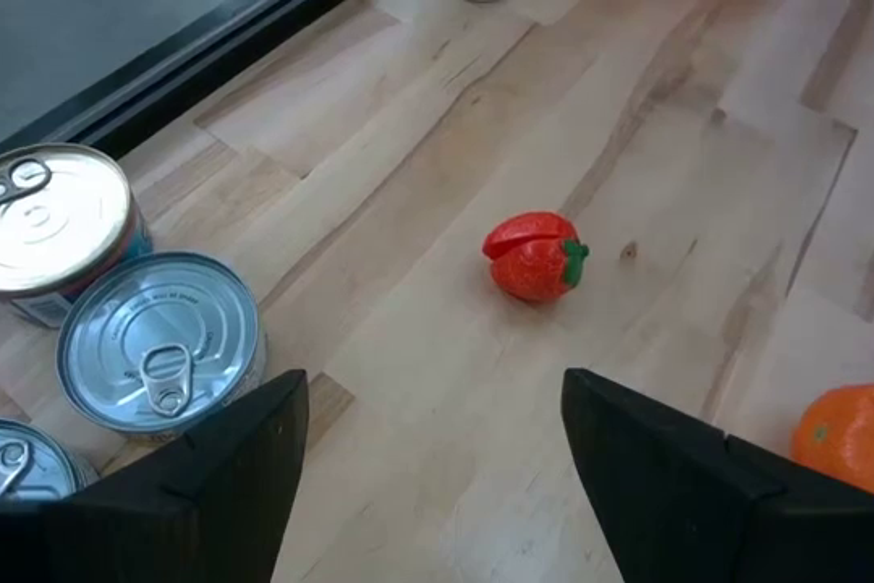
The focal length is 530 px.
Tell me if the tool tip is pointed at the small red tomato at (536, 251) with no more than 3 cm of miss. No.
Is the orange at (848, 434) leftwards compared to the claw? No.
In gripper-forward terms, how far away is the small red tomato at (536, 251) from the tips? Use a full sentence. Projected onto the approach axis, the distance from the fingertips to the small red tomato at (536, 251) comes to 14.8 cm.
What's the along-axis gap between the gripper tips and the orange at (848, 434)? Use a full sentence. The orange at (848, 434) lies ahead of the gripper tips, along the gripper axis, by 8.3 cm.
